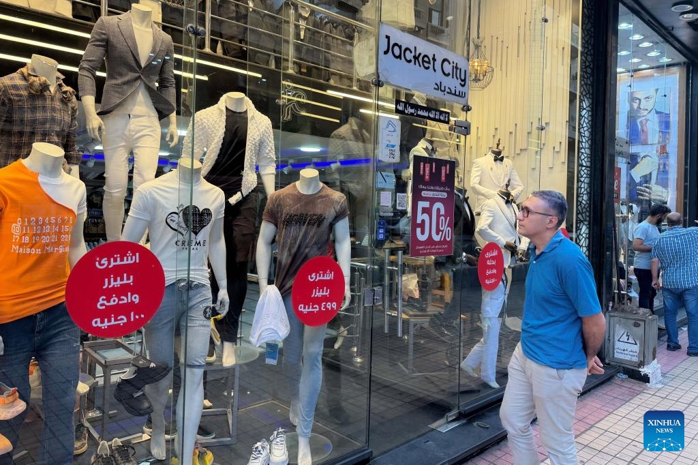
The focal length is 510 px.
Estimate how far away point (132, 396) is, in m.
2.04
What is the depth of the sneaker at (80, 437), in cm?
191.2
